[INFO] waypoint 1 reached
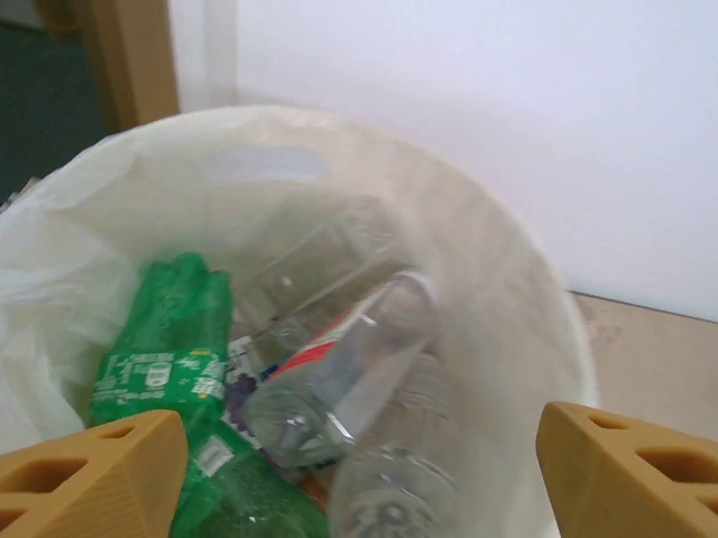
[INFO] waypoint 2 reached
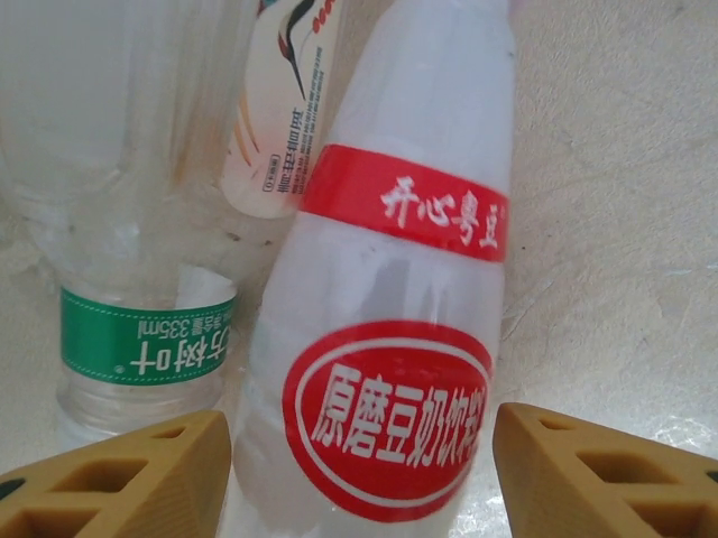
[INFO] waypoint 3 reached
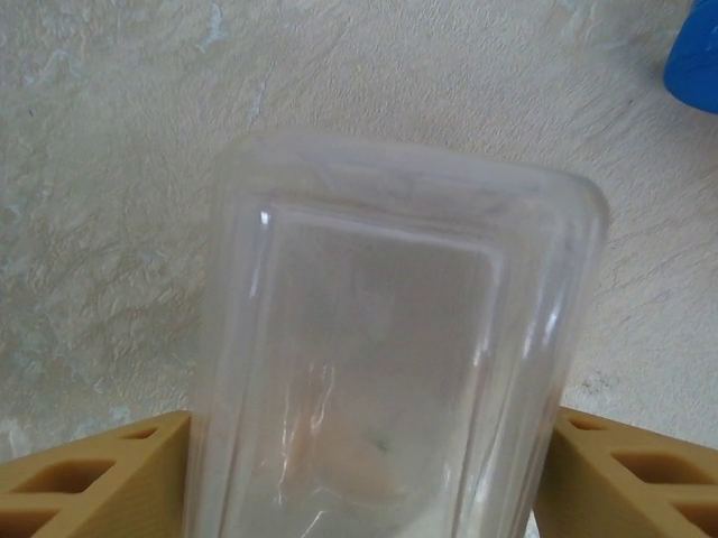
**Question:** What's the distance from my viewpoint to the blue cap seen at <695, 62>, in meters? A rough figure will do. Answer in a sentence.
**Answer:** The depth is 0.09 meters.

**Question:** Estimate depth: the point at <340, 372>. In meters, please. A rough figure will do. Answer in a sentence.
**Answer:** It's about 0.12 meters away.

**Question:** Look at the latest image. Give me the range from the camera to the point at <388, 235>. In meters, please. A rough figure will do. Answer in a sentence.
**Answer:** I'd say 0.12 meters.

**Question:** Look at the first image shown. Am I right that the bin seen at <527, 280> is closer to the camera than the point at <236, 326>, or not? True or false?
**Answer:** true

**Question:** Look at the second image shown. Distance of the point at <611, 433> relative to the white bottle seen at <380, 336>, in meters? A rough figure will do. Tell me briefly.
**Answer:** Somewhere around 0.04 meters.

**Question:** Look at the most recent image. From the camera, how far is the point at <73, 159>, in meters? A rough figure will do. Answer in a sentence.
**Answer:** The depth is 0.12 meters.

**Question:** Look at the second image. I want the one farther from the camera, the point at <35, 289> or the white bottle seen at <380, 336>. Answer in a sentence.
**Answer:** The point at <35, 289> is further away.

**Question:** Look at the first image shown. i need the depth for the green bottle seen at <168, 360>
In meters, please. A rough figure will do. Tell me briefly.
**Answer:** Roughly 0.24 meters.

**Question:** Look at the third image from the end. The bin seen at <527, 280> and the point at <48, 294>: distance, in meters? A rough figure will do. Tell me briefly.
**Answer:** Best guess: 0.23 meters.

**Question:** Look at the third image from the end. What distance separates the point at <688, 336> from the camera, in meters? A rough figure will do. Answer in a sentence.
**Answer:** Its depth is about 0.64 meters.

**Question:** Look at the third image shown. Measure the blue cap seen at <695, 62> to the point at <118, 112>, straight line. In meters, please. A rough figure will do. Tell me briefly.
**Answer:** Best guess: 0.14 meters.

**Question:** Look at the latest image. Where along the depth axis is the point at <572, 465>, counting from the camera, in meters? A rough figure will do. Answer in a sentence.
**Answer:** The depth is 0.07 meters.

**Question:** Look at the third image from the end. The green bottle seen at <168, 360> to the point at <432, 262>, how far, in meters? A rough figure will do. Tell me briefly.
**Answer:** About 0.17 meters.

